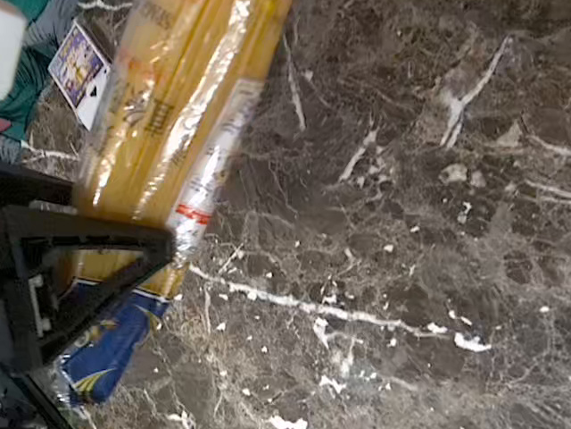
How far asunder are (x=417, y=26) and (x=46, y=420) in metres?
0.455

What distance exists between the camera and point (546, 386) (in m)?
0.353

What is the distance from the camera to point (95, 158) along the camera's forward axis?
0.271 metres

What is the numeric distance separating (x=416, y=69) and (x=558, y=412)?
225 millimetres

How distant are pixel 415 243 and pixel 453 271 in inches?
1.21

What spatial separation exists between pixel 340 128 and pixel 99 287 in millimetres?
253

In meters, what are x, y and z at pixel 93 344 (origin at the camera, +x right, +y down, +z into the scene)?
(-0.092, 0.058, 0.270)

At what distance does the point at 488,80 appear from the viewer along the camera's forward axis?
16.48 inches

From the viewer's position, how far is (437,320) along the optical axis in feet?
1.286

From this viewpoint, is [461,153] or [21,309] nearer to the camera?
[21,309]

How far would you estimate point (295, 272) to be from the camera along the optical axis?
0.454 meters

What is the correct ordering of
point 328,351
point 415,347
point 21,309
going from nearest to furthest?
point 21,309, point 415,347, point 328,351

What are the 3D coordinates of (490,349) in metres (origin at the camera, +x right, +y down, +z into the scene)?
(0.118, 0.077, 0.372)

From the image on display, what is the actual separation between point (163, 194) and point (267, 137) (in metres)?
0.237

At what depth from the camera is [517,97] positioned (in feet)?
1.330

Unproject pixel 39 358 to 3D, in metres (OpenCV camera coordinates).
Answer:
(-0.103, 0.056, 0.234)

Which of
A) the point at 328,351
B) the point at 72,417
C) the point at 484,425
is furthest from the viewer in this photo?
the point at 72,417

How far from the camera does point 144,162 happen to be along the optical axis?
0.870 feet

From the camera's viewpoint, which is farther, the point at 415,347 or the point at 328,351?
the point at 328,351

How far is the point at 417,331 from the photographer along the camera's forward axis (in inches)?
15.61

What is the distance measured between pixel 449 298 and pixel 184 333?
0.216 metres

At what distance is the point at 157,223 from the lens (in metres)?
0.276

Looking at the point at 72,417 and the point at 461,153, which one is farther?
the point at 72,417
